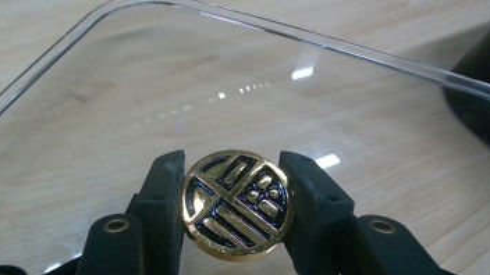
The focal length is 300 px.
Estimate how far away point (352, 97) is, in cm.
18.9
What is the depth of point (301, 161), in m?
0.096
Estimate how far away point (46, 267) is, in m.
0.133
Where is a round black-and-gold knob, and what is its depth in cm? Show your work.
Location: (237, 206)
Opposite edges: (183, 205), (293, 205)
Span in pixels = 293 - 183 = 110 px
Actual span: about 3.2 cm
Depth = focal length * actual span / span in pixels = 300 * 3.2 / 110 = 8.7 cm
